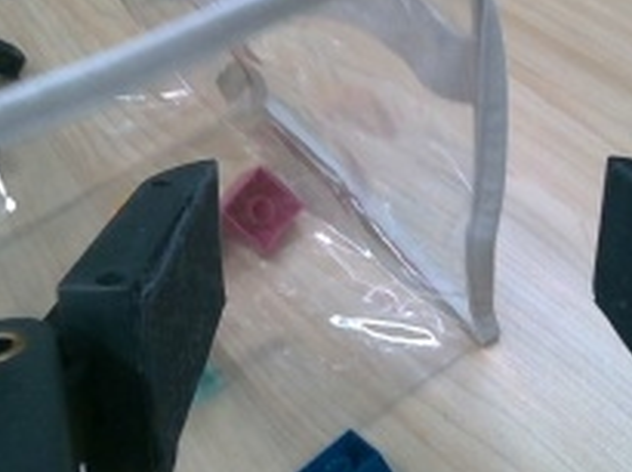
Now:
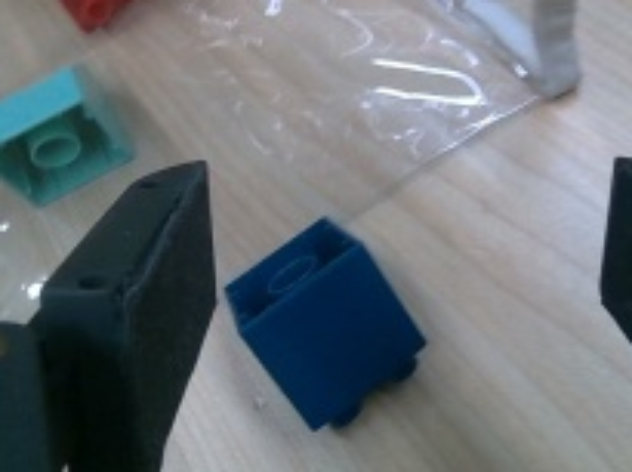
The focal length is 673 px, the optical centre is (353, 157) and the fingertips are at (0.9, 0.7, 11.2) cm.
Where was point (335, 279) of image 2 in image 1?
out of view
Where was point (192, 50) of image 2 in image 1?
[251, 305]
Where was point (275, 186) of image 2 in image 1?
[316, 405]
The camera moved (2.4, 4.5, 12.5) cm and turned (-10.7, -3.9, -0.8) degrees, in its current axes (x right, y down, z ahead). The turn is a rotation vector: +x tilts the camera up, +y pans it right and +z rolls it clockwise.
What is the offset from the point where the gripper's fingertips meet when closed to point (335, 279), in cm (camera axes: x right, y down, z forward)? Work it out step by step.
Match in image 1: out of view, so can't triangulate
Depth by eye ≈ 13.9 cm
Right of the camera = (x − centre x) × depth / focal length = (335 − 353) × 13.9 / 673 = -0.4 cm
Down from the camera = (y − centre y) × depth / focal length = (279 − 157) × 13.9 / 673 = 2.5 cm
From the fingertips = (right, down, depth) − fingertips = (-0.4, 2.5, 13.9) − (0.9, 0.7, 11.2) = (-1.3, 1.8, 2.7) cm
Is that point where the fingertips would close? no
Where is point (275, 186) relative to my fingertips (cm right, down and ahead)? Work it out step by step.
Match in image 1: (316, 405)
Lens distortion: small
With the camera's turn undone = (316, 405) rotated by (10.7, 3.9, 0.8) degrees = (360, 269)
Disparity in x = 360 − 275 = 85 px
Pixels from centre = 360 − 353 = 7 px
Depth = (focal length × move right − pixels from centre × move ahead) / disparity = (673 × 2.4 − 7 × 12.5) / 85 = (1615.2 − 87.5) / 85 = 1527.7 / 85 = 18.0 cm
Right of the camera = (x − centre x) × depth / focal length = (275 − 353) × 18.0 / 673 = -2.1 cm
Down from the camera = (y − centre y) × depth / focal length = (186 − 157) × 18.0 / 673 = 0.8 cm
From the fingertips = (right, down, depth) − fingertips = (-2.1, 0.8, 18.0) − (0.9, 0.7, 11.2) = (-3.0, 0.1, 6.8) cm
Is that point where the fingertips would close? no
